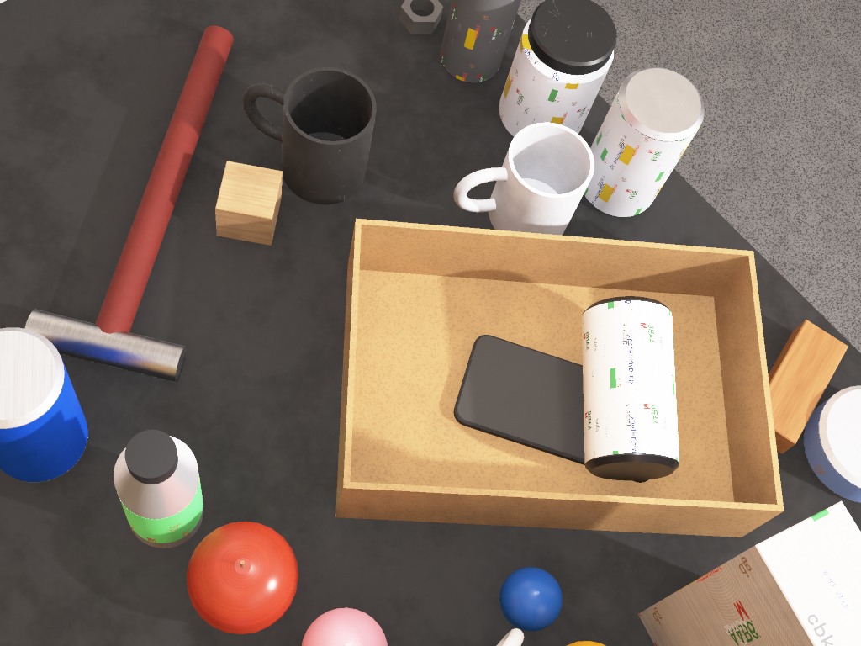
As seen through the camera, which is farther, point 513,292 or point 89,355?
point 513,292

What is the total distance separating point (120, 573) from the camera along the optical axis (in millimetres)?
773

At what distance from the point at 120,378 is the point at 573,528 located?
1.134ft

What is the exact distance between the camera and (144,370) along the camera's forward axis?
81.6 cm

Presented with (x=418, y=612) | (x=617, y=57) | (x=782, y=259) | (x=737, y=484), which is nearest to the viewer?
(x=418, y=612)

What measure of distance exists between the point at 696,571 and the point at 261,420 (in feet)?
1.09

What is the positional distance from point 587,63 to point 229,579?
1.489 feet

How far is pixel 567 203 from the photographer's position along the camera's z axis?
33.94 inches

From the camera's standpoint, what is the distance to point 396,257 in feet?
2.85

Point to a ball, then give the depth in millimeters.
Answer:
[530,599], 763 millimeters

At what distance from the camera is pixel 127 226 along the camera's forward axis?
0.88m

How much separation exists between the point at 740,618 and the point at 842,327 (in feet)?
3.79

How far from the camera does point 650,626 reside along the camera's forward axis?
798 millimetres

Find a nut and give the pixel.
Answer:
(418,21)

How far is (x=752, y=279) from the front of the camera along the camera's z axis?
851 mm

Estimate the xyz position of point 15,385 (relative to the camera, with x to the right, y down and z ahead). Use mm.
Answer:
(-250, 38, 690)

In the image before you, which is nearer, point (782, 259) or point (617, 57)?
point (782, 259)

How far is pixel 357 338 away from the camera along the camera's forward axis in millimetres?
865

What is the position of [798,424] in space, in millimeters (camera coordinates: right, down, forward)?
(277, 76, 862)
